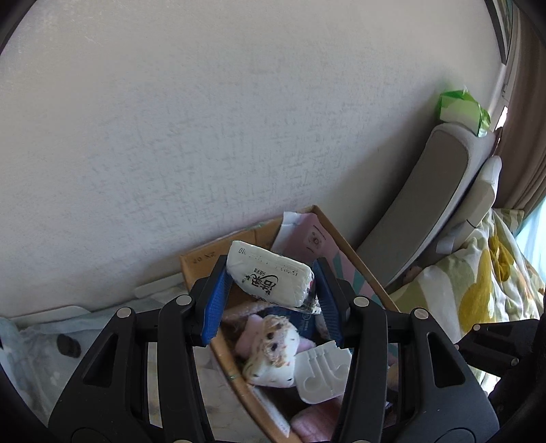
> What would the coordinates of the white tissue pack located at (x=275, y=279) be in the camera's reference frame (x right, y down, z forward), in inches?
[0.1, 1.3, 3.9]
